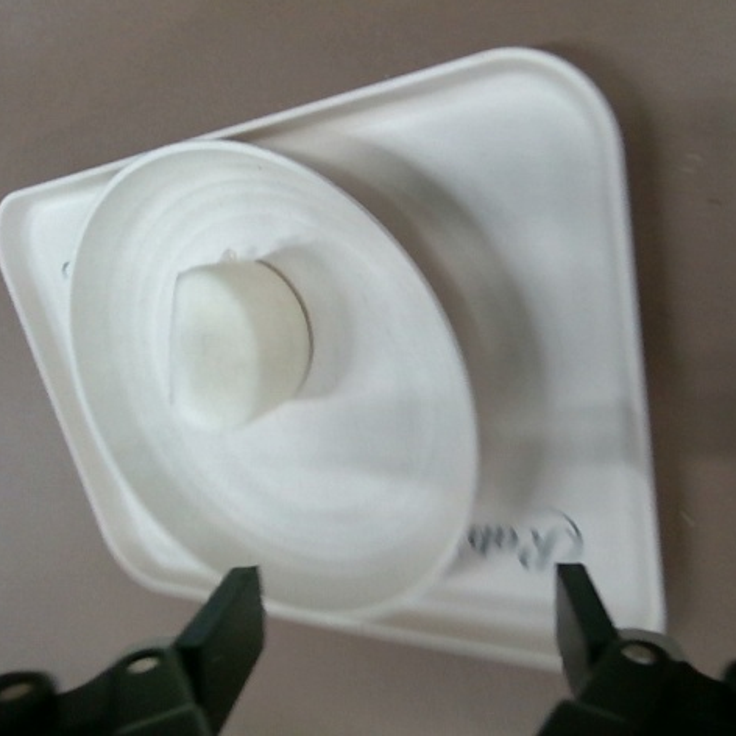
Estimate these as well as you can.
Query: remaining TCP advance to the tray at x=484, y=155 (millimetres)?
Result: 47 mm
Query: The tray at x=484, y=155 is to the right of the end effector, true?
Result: Yes
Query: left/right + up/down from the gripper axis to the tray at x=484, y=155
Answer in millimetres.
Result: Right 23 mm; up 123 mm
